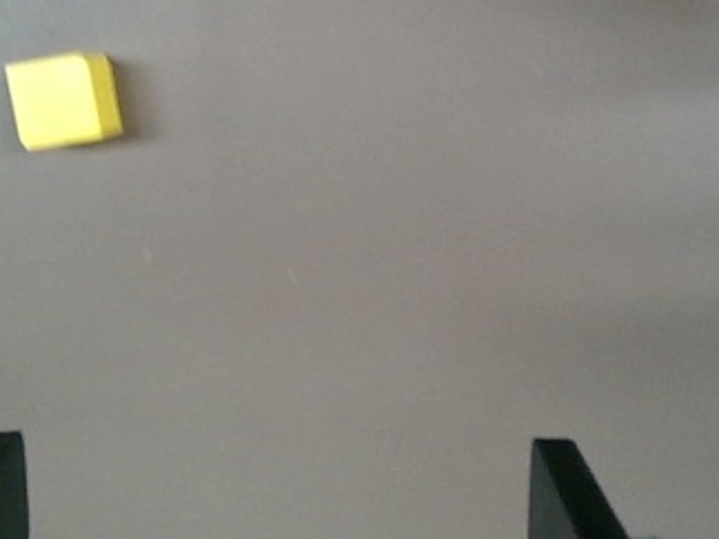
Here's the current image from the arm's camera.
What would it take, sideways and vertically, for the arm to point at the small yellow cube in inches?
left: 6.0 and up: 2.0
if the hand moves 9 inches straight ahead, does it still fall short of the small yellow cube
Yes
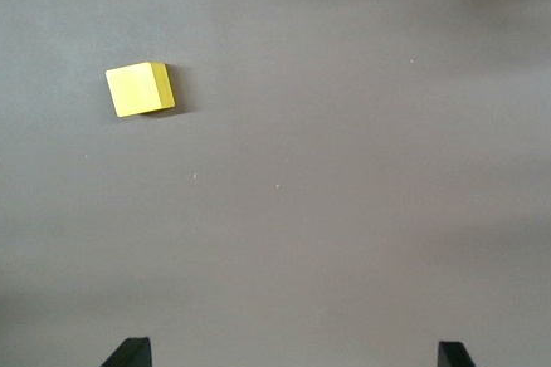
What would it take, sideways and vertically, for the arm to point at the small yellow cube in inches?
left: 7.3 and up: 4.5
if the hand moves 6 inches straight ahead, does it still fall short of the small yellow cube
Yes
